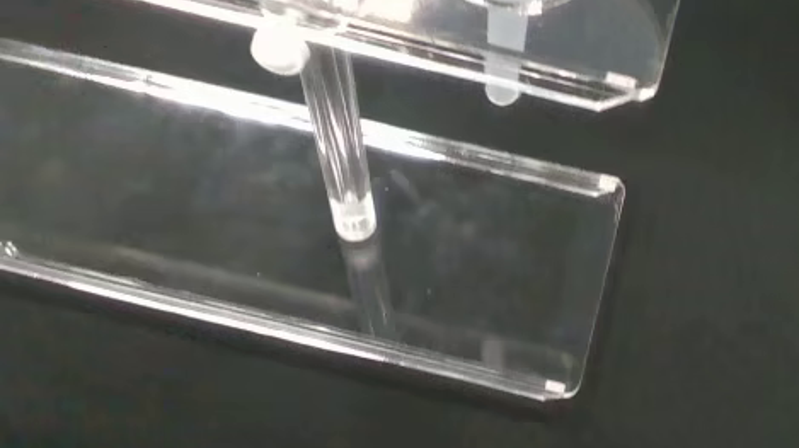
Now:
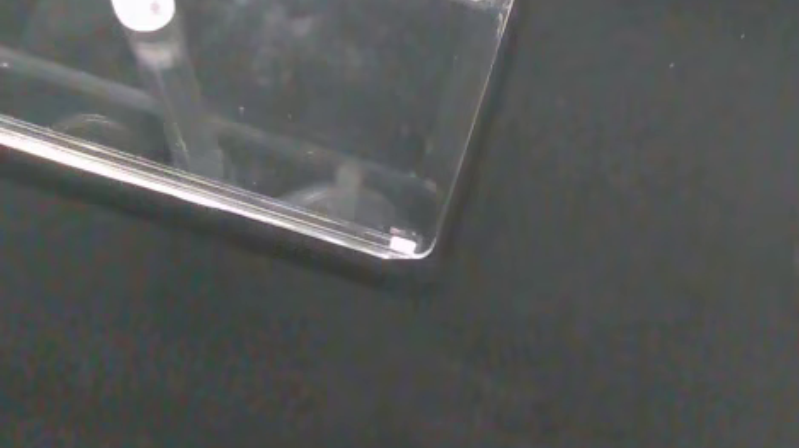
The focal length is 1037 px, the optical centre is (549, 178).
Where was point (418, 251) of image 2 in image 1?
[567, 390]
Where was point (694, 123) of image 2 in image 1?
[779, 274]
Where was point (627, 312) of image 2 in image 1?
[741, 430]
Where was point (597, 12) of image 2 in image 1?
[690, 195]
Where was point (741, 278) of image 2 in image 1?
out of view
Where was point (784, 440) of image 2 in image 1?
out of view
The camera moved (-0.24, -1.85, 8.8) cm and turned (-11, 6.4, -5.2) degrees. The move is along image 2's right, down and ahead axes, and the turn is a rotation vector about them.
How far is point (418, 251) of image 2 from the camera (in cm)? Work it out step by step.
Match in image 1: (567, 390)
Lens distortion: small
Without the rotation = (567, 390) rotated by (11, -6.4, 5.2) degrees = (441, 184)
Shift in y = 184 − 251 = -67 px
Pixels from centre = 184 − 178 = 6 px
Depth = (focal length × move down − pixels from centre × move ahead) ÷ shift = (1037 × (-1.85) − 6 × 8.8) ÷ (-67) = (-1918.45 − 52.8) ÷ (-67) = -1971.25 ÷ (-67) = 29.4 cm
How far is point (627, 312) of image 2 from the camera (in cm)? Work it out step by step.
Match in image 1: (741, 430)
Lens distortion: small
Without the rotation = (741, 430) rotated by (11, -6.4, 5.2) degrees = (606, 235)
Shift in y = 235 − 312 = -77 px
Pixels from centre = 235 − 178 = 57 px
Depth = (focal length × move down − pixels from centre × move ahead) ÷ shift = (1037 × (-1.85) − 57 × 8.8) ÷ (-77) = (-1918.45 − 501.6) ÷ (-77) = -2420.05 ÷ (-77) = 31.4 cm
